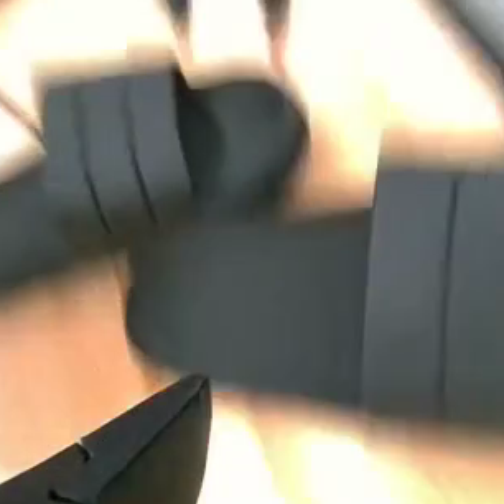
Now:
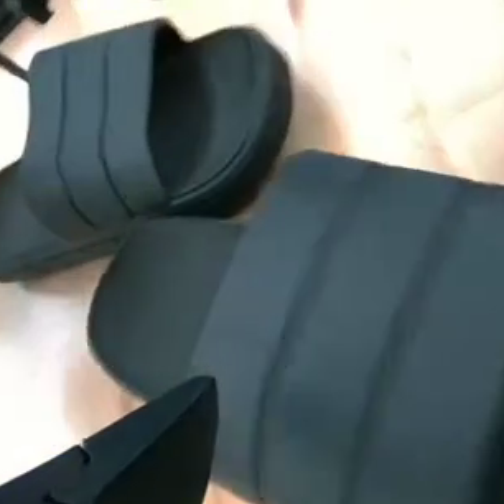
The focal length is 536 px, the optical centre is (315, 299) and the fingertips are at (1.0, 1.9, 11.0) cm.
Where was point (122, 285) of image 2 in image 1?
[156, 286]
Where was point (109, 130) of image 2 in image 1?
[137, 147]
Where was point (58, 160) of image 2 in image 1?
[81, 171]
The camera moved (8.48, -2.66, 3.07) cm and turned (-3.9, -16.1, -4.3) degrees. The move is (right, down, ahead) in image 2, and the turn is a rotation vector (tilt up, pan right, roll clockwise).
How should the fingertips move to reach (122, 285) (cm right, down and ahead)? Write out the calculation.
Same point in image 1: (156, 286)
Lens distortion: small
Corrected for the turn = (156, 286) rotated by (3.9, 16.1, 4.3) degrees = (313, 245)
Parallax in x = 313 - 122 = 191 px
Pixels from centre = 313 - 315 = -2 px
Depth = (focal length * move right - pixels from centre * move ahead) / parallax = (536 * 8.48 - (-2) * 3.07) / 191 = (4545.28 - (-6.14)) / 191 = 4551.42 / 191 = 23.8 cm
Right of the camera = (x - centre x) * depth / focal length = (122 - 315) * 23.8 / 536 = -8.6 cm
Down from the camera = (y - centre y) * depth / focal length = (285 - 299) * 23.8 / 536 = -0.6 cm
Offset = (right, down, depth) - fingertips = (-8.6, -0.6, 23.8) - (1.0, 1.9, 11.0) = (-9.6, -2.5, 12.8) cm
Between the fingers? no
